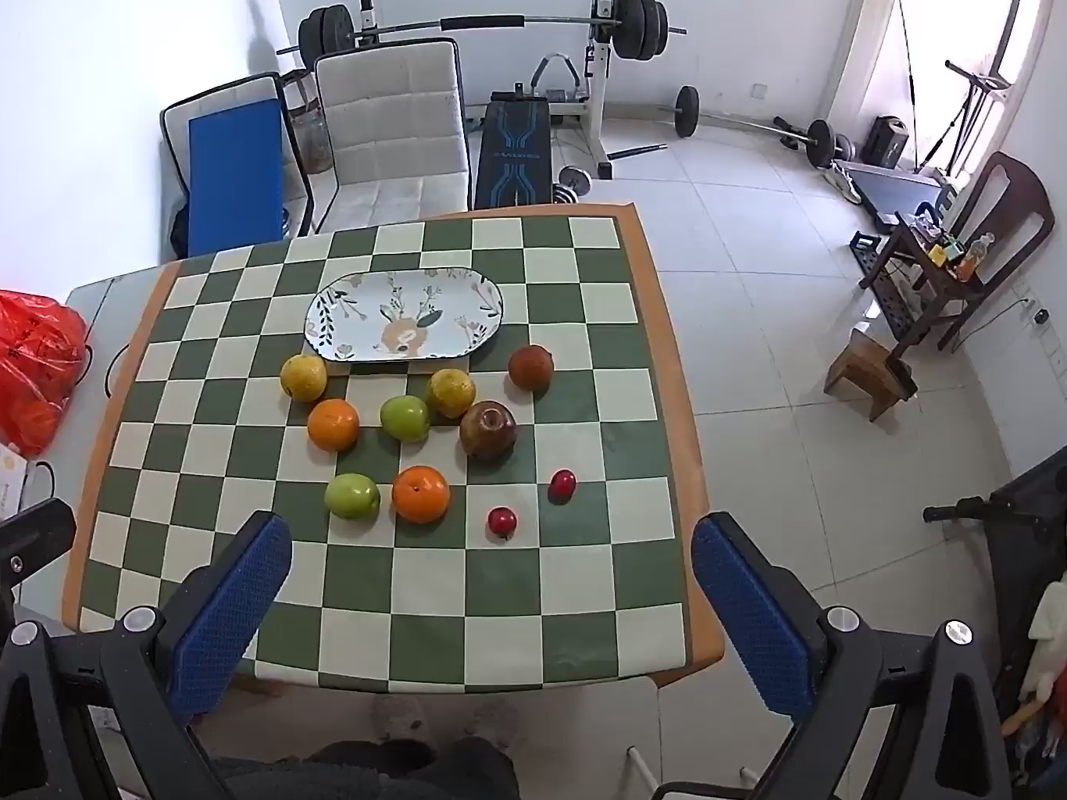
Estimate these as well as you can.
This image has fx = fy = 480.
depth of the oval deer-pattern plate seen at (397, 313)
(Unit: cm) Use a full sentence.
The oval deer-pattern plate seen at (397, 313) lies at roughly 67.1 cm from the camera.
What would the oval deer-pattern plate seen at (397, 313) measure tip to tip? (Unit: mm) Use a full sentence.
The physical length of the oval deer-pattern plate seen at (397, 313) comes to roughly 282 mm.
